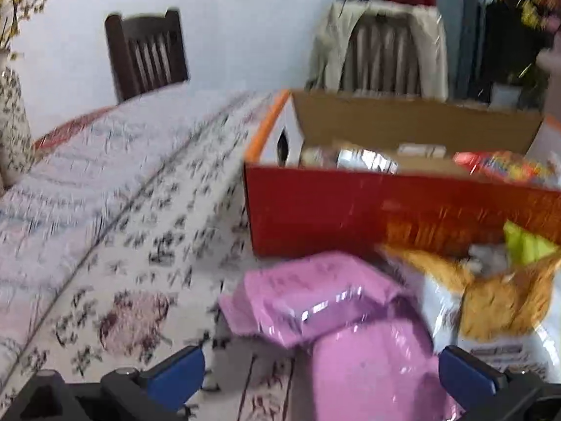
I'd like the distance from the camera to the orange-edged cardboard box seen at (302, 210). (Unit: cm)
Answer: About 22.2 centimetres.
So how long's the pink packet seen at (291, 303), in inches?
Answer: 3.4 inches or so.
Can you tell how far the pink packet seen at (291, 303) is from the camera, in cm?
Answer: The camera is 16.9 centimetres from the pink packet seen at (291, 303).
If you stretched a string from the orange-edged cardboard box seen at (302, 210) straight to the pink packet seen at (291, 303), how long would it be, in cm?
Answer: I get 7.4 centimetres.
